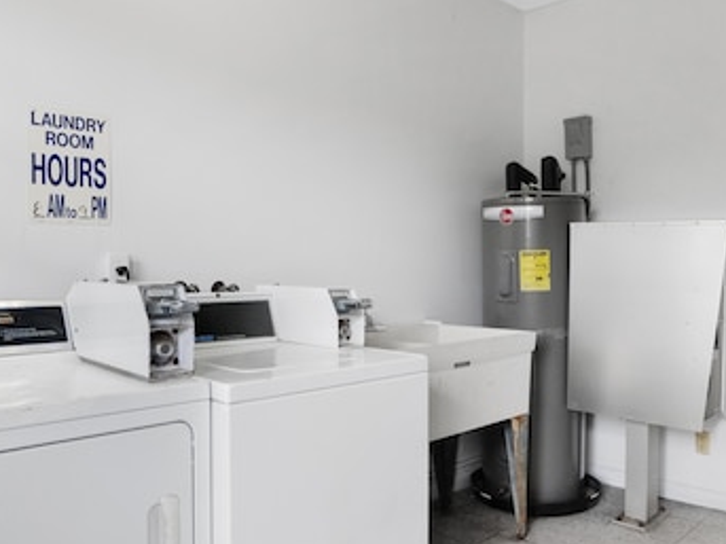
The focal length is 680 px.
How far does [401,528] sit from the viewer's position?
195 cm

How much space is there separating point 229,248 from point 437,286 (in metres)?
1.28

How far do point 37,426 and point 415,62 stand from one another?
2.61m

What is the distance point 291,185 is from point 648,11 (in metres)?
2.16

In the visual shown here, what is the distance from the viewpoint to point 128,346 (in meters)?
1.65

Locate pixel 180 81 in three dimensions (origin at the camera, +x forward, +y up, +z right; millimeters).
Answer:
(2476, 696, -662)

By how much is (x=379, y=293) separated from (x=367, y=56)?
1111mm

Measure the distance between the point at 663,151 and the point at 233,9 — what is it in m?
2.25

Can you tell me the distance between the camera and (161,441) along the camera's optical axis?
1510 millimetres

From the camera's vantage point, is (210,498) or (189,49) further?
(189,49)

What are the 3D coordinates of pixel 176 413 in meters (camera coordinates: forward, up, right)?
(1.54, -0.32, -0.42)

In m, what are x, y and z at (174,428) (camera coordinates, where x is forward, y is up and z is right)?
(1.53, -0.35, -0.42)

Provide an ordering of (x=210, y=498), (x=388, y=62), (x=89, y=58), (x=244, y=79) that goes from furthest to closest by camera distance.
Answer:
(x=388, y=62), (x=244, y=79), (x=89, y=58), (x=210, y=498)

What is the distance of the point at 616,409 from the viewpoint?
325 cm

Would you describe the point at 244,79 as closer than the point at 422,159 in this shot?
Yes

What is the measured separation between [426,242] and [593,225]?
833 millimetres

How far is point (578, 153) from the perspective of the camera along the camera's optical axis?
3.70 m

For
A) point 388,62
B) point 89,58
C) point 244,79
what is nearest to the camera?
point 89,58

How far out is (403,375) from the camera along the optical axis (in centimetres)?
194

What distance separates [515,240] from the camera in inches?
134

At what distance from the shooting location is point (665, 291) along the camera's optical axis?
3119 mm

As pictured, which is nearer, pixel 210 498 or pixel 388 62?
pixel 210 498

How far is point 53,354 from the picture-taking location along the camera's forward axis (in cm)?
203
